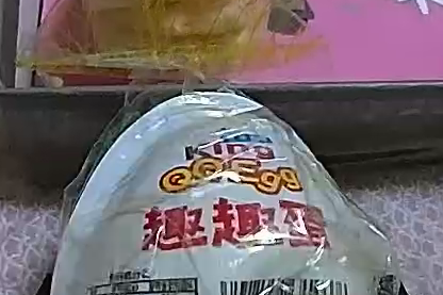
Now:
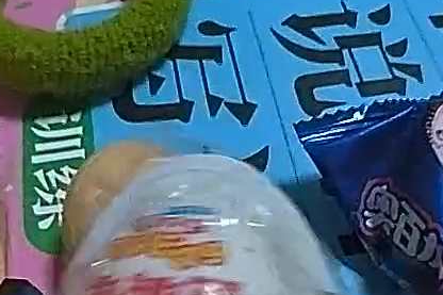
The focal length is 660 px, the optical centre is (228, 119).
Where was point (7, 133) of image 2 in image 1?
out of view
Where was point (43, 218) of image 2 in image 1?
out of view
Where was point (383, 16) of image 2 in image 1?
out of view
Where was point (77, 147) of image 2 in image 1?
out of view
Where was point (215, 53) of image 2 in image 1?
out of view
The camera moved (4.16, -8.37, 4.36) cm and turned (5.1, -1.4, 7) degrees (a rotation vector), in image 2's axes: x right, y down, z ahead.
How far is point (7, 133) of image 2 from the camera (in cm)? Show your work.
Same point in image 1: out of view, so can't triangulate
Estimated depth ≈ 17.7 cm
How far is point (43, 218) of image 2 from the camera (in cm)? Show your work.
Same point in image 1: out of view, so can't triangulate
Estimated depth ≈ 16.1 cm
